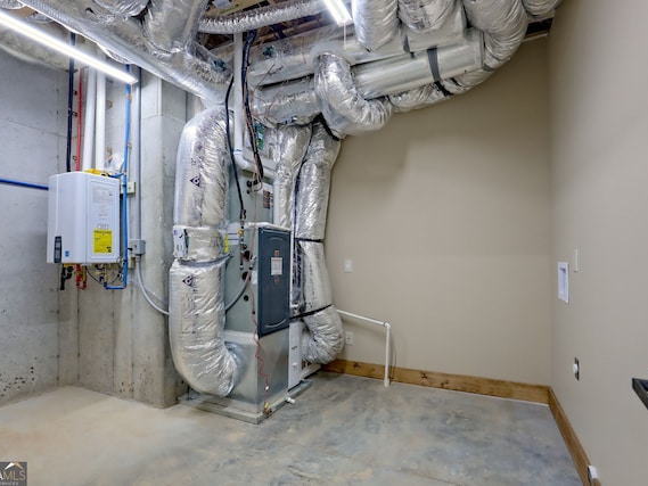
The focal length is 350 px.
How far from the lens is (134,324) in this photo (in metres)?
2.88

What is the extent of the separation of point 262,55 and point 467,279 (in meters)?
2.58

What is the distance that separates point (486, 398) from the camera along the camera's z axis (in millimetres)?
2976

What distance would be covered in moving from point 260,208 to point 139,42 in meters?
1.43

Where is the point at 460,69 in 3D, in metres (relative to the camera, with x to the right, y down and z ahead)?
(0.99, -1.26, 2.55)

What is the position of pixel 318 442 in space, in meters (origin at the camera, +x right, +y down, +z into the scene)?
(-0.04, 1.30, 2.26)

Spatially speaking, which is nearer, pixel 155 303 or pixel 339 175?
pixel 155 303

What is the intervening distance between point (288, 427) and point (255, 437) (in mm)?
252

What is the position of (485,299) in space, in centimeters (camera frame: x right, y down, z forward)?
(143, 50, 310)

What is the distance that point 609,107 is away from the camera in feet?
5.20

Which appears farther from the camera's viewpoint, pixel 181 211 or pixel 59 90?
pixel 59 90

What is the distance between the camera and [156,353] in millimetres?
2775

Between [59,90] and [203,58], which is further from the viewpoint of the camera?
[59,90]

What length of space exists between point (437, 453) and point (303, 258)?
6.14 feet

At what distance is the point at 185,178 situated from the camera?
8.45ft

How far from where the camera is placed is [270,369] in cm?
276

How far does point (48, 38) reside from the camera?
6.93 feet

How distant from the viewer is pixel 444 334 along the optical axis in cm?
323

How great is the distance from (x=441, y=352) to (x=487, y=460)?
1176 mm

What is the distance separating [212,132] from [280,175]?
0.77m

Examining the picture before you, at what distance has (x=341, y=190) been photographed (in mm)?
3681
